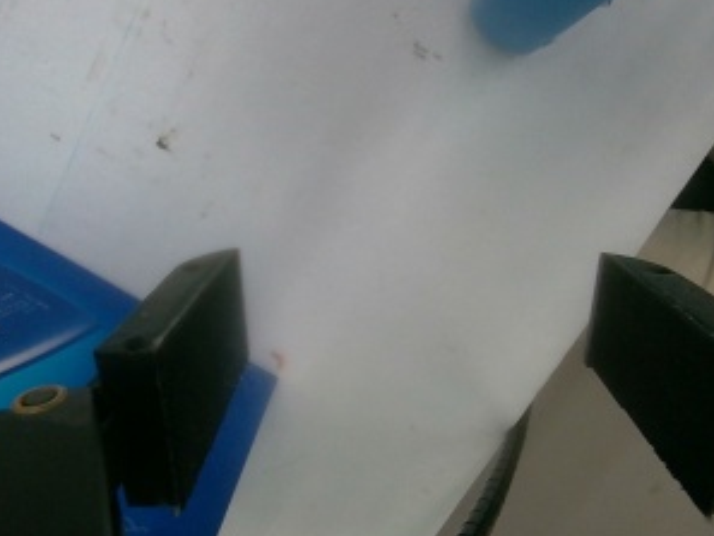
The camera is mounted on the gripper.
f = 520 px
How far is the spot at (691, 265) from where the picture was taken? 42.4 cm.
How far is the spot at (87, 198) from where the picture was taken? 28.7 cm.
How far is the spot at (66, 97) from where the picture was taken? 27.6 cm.
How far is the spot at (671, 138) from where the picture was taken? 27.6 cm.
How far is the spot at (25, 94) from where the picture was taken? 27.6 cm.
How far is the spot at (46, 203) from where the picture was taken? 28.8 cm.
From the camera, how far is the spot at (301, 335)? 30.2 cm.
